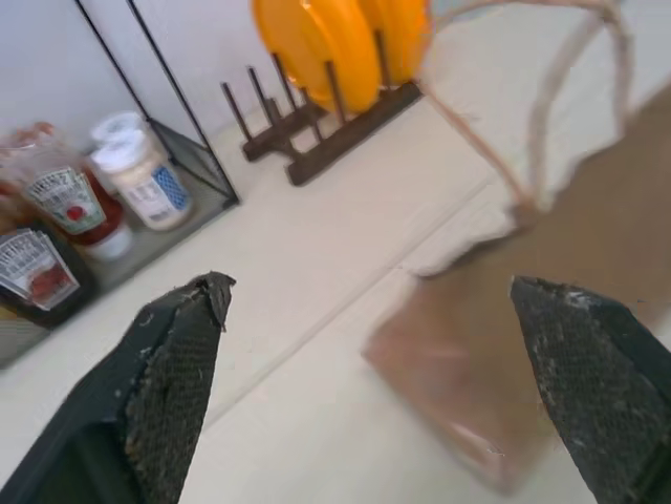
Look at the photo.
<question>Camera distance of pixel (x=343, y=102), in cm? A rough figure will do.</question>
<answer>48 centimetres</answer>
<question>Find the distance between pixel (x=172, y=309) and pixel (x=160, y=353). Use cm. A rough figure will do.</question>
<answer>1 centimetre</answer>
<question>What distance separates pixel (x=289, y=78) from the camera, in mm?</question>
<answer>524 millimetres</answer>
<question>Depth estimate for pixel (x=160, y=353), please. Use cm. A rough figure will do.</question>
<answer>7 centimetres</answer>
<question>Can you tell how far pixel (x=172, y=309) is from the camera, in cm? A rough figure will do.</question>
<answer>8 centimetres</answer>
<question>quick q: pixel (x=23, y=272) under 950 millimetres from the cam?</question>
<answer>yep</answer>
